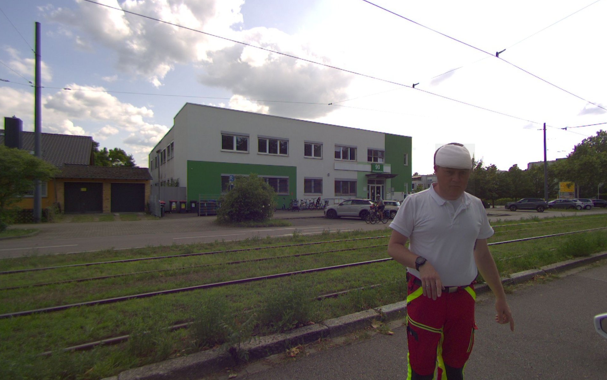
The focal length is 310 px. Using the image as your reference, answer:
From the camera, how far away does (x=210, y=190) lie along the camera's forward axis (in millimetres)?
28370

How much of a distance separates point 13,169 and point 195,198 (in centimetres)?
1396

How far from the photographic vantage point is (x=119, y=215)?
21.7 meters

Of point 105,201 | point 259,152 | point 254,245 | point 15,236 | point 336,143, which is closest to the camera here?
point 254,245

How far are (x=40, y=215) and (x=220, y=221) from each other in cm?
1035

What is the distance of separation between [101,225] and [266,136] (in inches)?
700

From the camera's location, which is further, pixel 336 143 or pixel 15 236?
pixel 336 143

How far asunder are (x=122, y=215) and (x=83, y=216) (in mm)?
2141

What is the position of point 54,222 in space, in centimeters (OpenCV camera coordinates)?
(-1366, 174, 1728)

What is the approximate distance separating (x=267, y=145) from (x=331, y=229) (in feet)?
83.4

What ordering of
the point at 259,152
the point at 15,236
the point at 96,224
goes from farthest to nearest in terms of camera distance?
the point at 259,152 → the point at 96,224 → the point at 15,236

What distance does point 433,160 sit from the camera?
5.44ft

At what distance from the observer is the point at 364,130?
38.4 m

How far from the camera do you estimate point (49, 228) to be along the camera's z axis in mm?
14853

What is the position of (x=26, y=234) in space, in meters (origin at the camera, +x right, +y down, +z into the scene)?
(-11.28, 1.75, 12.83)

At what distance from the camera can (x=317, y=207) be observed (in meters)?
32.2

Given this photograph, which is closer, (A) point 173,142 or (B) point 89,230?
(B) point 89,230

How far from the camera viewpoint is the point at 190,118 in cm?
2750

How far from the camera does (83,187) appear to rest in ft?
77.9

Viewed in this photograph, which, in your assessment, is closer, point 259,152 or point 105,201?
point 105,201

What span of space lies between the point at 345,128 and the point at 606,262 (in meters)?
31.1

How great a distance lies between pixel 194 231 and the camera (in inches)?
541

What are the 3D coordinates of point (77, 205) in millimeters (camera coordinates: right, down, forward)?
(-16858, 1151, 23470)
